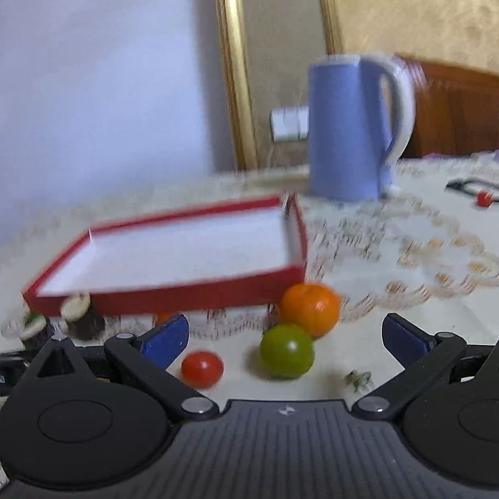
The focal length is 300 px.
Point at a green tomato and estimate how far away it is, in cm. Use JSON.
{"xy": [286, 349], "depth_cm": 17.1}
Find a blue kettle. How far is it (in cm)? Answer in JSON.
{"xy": [353, 137], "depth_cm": 42.2}
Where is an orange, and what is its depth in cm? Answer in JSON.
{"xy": [308, 306], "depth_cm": 20.2}
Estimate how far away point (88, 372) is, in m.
0.06
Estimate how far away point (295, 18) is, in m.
0.80
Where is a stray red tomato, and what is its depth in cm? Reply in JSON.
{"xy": [201, 369], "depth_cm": 16.9}
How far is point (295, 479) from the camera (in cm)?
3.7
